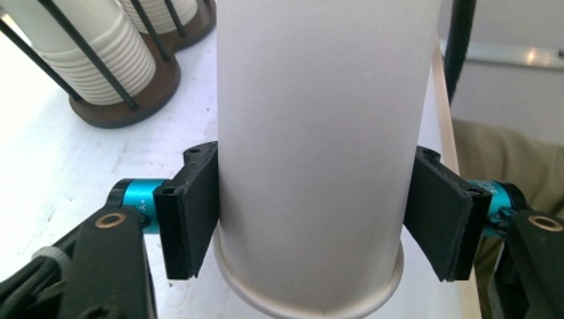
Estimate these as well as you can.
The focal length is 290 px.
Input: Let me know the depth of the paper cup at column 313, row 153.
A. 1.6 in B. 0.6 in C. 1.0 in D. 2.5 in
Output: D.
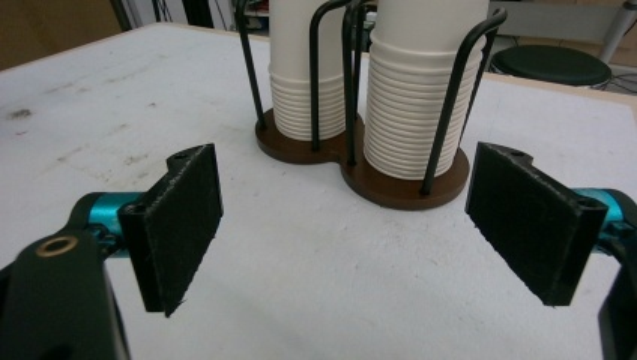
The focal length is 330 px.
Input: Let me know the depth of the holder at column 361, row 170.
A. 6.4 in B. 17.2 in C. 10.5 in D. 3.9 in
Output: C.
